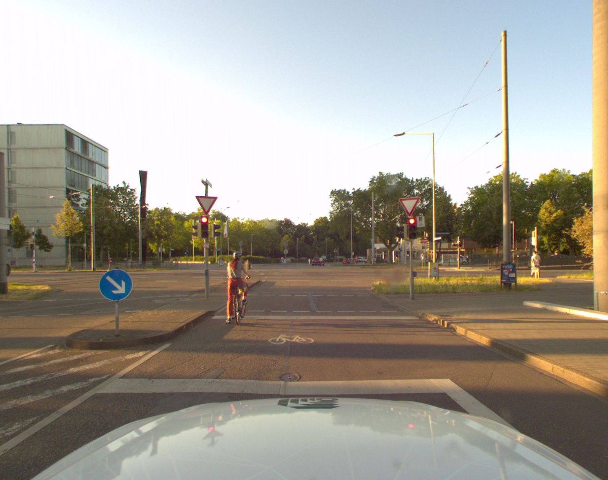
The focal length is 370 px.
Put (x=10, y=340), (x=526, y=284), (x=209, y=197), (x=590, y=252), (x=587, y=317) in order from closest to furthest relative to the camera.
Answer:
(x=10, y=340)
(x=587, y=317)
(x=590, y=252)
(x=209, y=197)
(x=526, y=284)

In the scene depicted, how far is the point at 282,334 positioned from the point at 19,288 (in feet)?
61.9

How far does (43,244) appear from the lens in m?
62.7

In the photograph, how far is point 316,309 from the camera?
1155 centimetres

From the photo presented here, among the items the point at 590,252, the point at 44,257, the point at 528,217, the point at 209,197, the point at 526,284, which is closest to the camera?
the point at 590,252

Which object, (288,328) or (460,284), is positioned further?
(460,284)

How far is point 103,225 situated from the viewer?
60.6 metres

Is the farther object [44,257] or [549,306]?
[44,257]

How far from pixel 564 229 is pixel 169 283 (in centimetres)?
2014

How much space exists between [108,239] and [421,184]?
5551cm

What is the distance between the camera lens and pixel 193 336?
24.2ft

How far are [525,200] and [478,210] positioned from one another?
7.77 metres

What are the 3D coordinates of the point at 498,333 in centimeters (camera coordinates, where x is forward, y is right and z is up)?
(704, 373, -177)

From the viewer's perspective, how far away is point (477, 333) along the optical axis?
23.4 feet

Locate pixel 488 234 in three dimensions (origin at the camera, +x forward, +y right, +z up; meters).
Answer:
(59.64, 29.57, 0.84)

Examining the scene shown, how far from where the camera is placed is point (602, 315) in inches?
336

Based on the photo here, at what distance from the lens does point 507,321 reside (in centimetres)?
824

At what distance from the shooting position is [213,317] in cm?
994

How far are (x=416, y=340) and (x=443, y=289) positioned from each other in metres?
10.6

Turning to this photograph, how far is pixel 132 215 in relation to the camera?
72.1 m

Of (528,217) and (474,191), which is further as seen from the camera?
(474,191)

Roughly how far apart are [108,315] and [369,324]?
24.7 feet

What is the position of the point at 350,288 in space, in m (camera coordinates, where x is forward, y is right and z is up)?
(19.16, 2.42, -2.53)
